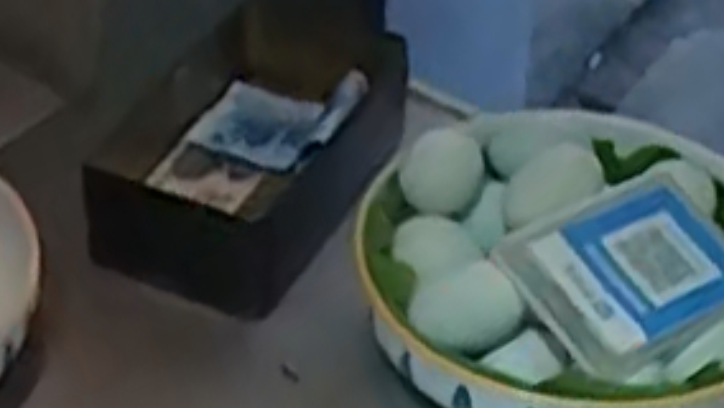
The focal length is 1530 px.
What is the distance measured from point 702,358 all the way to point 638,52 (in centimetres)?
159.7

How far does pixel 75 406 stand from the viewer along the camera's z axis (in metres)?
0.762

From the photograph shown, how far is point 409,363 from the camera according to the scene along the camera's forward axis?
2.467 feet

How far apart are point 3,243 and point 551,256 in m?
0.296

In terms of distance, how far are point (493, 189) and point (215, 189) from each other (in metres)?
0.168

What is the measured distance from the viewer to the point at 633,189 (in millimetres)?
809

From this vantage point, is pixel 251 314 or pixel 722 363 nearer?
pixel 722 363

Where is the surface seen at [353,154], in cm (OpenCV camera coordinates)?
(-0.5, -2.8, 85.9)

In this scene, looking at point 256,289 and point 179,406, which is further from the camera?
point 256,289

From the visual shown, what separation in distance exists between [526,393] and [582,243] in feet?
0.281

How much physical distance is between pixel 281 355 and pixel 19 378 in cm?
14.2

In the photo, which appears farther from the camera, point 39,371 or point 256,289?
point 256,289

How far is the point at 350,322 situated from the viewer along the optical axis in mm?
808

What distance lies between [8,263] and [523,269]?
0.275 meters

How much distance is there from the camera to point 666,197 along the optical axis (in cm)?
80.8

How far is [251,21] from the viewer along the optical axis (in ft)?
3.158

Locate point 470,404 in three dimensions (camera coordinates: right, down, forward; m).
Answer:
(0.052, 0.095, 0.729)

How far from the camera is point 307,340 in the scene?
0.815m

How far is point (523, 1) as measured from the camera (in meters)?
1.561

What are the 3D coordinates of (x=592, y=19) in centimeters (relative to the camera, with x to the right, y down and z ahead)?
(32.1, -25.7, 218.1)

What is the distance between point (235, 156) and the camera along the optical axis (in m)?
0.941
